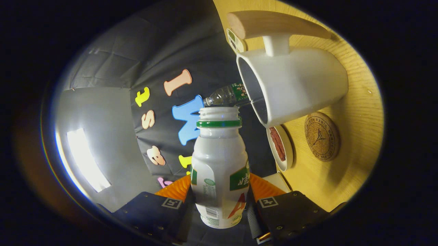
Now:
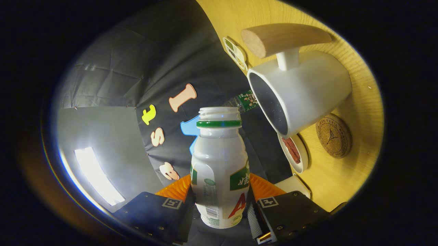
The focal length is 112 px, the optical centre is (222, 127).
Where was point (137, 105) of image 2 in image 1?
[132, 86]
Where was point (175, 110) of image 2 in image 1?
[169, 93]
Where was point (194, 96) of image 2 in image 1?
[189, 82]
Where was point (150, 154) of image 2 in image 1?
[139, 137]
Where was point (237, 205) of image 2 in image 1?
moved
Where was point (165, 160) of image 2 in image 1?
[153, 144]
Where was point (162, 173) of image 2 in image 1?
[149, 157]
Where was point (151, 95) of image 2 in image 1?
[147, 78]
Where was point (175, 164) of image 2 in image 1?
[163, 149]
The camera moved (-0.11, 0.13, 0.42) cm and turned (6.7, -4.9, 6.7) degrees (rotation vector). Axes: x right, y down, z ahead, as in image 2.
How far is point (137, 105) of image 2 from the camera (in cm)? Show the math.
Same point in image 1: (132, 86)
Lens distortion: too large to triangulate
Estimated depth ≈ 97.9 cm
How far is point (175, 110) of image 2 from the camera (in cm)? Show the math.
Same point in image 1: (169, 93)
Lens distortion: too large to triangulate
Estimated depth ≈ 86.9 cm
